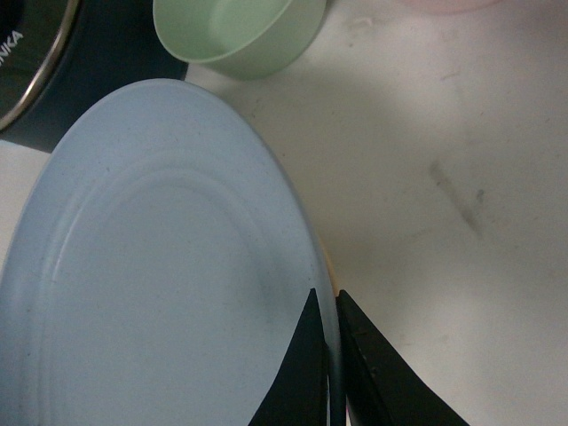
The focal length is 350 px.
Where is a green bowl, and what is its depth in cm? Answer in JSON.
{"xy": [235, 34], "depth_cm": 24.6}
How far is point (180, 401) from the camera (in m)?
0.140
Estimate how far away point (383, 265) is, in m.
0.183
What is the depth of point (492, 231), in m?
0.163
